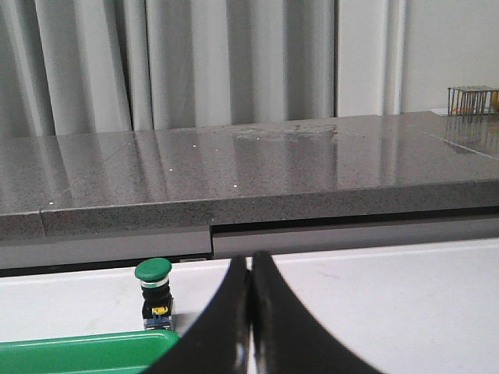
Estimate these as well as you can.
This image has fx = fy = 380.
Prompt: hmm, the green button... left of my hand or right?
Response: left

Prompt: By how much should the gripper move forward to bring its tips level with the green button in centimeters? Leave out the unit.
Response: 24.2

